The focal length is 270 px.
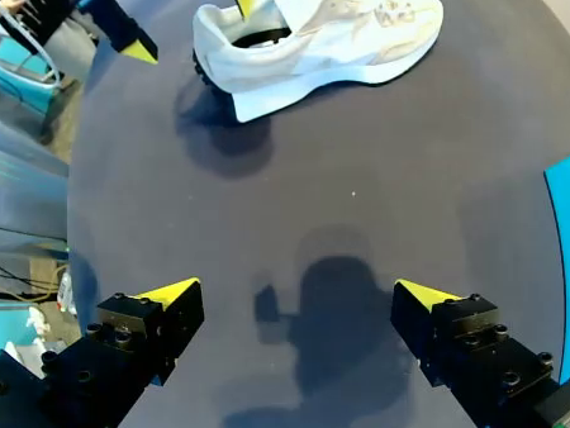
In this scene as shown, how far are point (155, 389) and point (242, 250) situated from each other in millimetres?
222

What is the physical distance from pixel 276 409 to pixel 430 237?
23.3cm

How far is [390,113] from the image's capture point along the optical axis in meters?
0.245

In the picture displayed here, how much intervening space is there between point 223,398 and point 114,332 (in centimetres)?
24.0

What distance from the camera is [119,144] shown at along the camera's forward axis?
30.4 cm

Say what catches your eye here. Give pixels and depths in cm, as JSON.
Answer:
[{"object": "table", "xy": [407, 169], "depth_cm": 23.5}, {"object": "shoe", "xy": [331, 20], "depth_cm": 17.4}]

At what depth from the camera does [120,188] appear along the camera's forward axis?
0.961 feet

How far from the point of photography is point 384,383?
0.210m

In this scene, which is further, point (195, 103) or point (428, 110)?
point (195, 103)

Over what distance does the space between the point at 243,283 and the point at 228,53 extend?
20.6 centimetres

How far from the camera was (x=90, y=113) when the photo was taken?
0.331m

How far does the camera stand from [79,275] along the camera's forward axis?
0.954 ft

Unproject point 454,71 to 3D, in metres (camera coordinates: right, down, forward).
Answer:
(0.201, -0.165, 0.237)

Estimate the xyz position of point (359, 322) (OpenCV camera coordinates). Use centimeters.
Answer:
(6.6, 10.1, 22.5)

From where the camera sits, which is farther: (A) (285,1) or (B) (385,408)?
(B) (385,408)

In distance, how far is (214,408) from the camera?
235 millimetres

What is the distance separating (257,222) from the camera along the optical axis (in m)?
0.254

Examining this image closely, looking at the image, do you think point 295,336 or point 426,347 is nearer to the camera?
point 426,347
